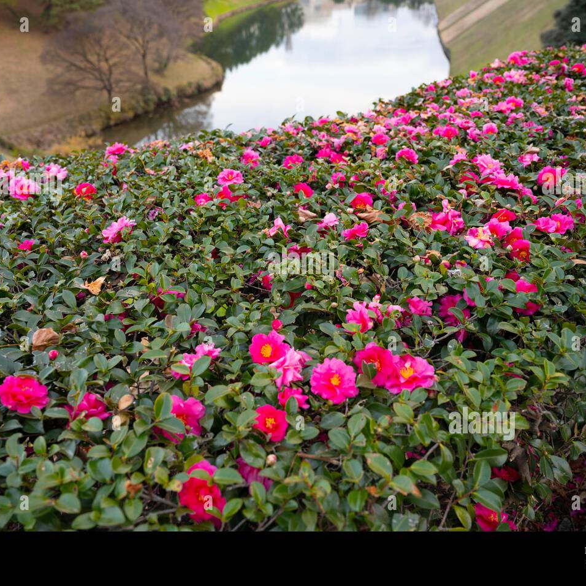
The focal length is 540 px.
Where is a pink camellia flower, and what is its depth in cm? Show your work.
Position in the image: (202, 495)
Edge pixels: (197, 463), (206, 520)
Span in pixels = √((206 - 197)² + (520 - 463)²) = 58 px
Real span ≈ 6.3 cm
Depth = focal length · real span / span in pixels = 540 · 6.3 / 58 = 58.7 cm
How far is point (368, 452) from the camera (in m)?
0.61
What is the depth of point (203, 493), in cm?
58.1
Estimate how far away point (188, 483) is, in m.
0.58
